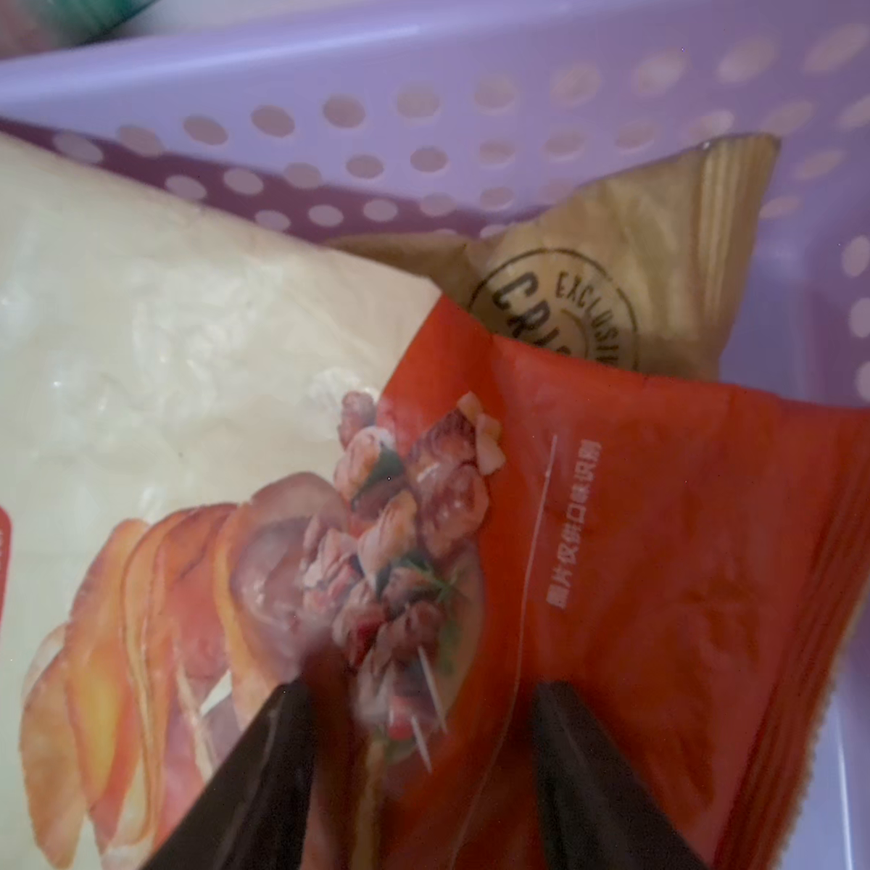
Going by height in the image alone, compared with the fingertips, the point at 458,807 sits lower.
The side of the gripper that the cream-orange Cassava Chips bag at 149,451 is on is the left.
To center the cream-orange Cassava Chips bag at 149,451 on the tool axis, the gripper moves 6.4 centimetres left and 3.7 centimetres up.
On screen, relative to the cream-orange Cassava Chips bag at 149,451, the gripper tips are lower.
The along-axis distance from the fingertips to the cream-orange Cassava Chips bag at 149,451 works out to 3.2 centimetres.
